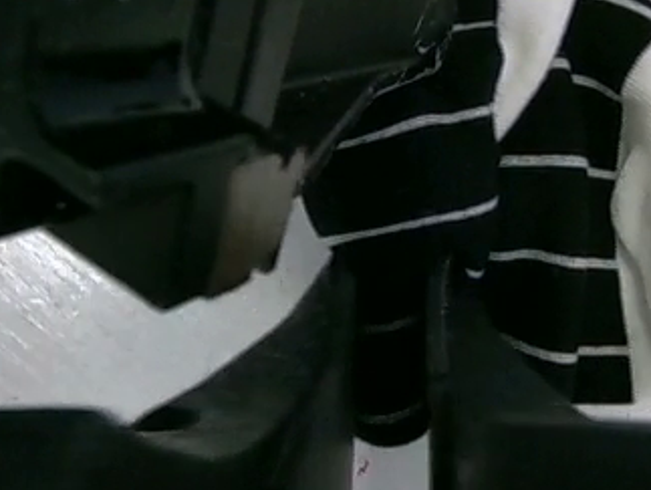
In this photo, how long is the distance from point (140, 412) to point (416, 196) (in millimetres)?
74

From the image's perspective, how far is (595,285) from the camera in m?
0.146

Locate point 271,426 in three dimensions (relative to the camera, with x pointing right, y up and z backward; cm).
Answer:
(-0.5, -1.6, -7.4)

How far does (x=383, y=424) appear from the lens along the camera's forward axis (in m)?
0.133

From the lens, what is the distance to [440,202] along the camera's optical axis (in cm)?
13.0

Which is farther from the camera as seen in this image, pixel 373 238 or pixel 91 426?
pixel 373 238

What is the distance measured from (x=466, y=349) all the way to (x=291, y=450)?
3.9 cm

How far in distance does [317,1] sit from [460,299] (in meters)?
0.054

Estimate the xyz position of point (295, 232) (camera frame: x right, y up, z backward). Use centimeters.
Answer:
(-0.6, 0.3, -15.9)

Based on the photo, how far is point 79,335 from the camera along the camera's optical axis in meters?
0.163

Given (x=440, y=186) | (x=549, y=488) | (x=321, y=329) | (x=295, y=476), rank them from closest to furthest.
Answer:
(x=549, y=488)
(x=295, y=476)
(x=321, y=329)
(x=440, y=186)

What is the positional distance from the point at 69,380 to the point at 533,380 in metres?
0.106

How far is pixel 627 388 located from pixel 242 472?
0.124 metres

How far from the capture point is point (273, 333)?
106 millimetres

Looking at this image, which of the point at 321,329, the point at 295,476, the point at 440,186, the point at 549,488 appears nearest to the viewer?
the point at 549,488

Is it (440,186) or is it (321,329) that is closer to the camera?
(321,329)

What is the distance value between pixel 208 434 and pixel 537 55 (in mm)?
92

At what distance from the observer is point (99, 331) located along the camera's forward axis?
6.42 inches

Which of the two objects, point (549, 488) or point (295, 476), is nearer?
point (549, 488)

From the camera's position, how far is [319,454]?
0.068m

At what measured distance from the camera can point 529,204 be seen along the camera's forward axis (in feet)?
0.463

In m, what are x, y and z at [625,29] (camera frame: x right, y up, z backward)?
(0.055, 0.039, -0.136)

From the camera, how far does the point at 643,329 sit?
0.485 ft
